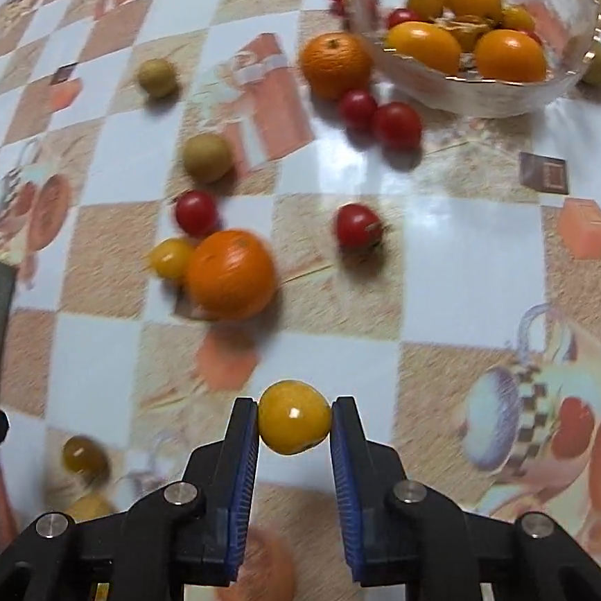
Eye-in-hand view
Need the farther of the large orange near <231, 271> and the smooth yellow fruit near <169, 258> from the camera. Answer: I'd go with the smooth yellow fruit.
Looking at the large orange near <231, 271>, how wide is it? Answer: The large orange near <231, 271>: about 3.7 centimeters.
